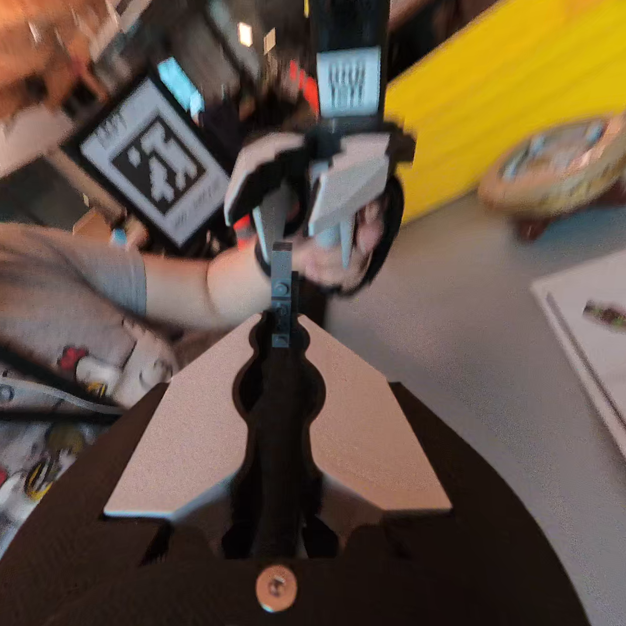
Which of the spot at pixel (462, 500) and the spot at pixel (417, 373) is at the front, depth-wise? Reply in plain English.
Pretty sure it's the spot at pixel (462, 500).

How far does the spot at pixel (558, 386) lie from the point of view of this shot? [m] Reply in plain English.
The depth is 0.225 metres.

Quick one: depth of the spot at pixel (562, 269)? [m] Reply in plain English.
0.286 metres from the camera.

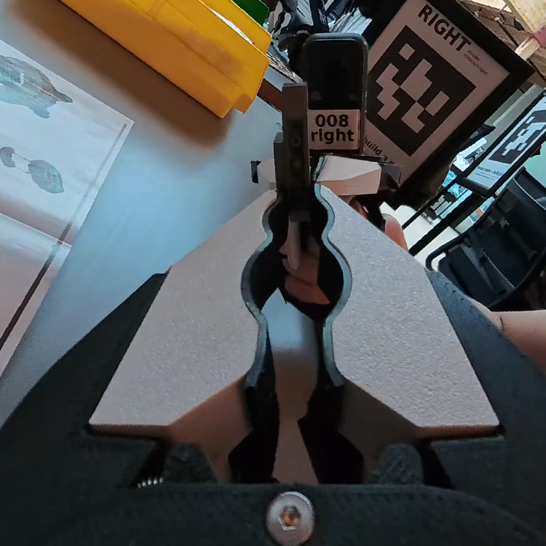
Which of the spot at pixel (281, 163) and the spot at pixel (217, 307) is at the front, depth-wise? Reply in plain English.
Pretty sure it's the spot at pixel (217, 307).

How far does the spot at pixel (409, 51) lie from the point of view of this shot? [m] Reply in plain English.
The depth is 0.623 metres.

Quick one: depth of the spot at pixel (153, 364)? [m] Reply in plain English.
0.078 metres from the camera.

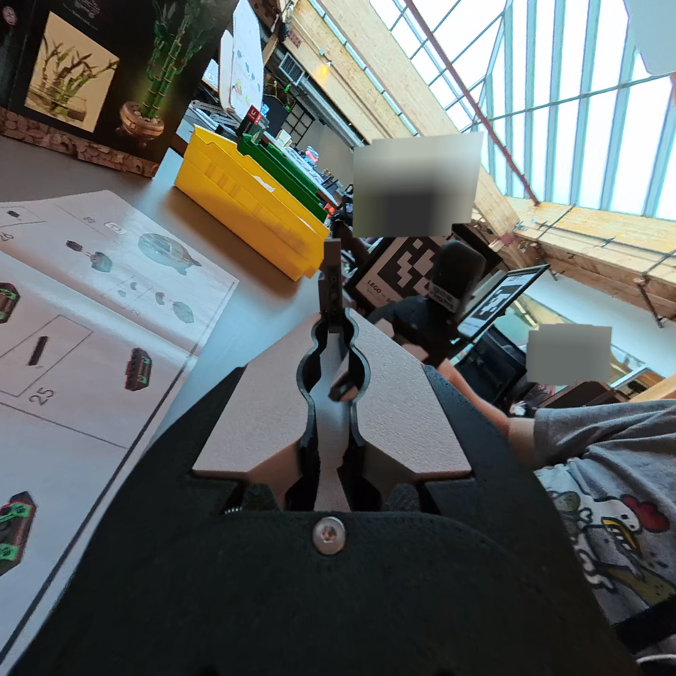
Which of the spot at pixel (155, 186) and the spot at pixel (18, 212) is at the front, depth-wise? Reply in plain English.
Pretty sure it's the spot at pixel (18, 212).

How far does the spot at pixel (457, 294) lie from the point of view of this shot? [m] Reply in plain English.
The depth is 0.289 metres.

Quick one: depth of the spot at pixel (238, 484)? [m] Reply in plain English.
0.063 metres from the camera.

